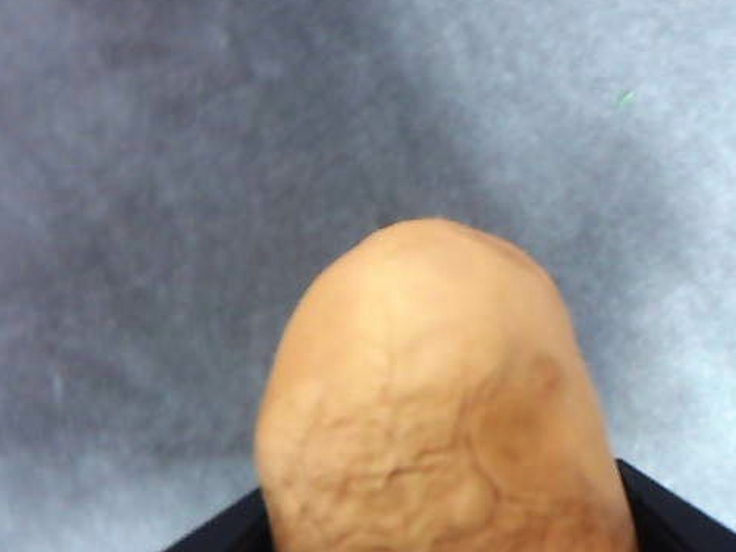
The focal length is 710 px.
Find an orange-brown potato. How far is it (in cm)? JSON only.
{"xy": [449, 508], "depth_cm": 8.2}
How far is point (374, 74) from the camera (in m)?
0.137
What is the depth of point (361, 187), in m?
0.139
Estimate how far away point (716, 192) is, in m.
0.148
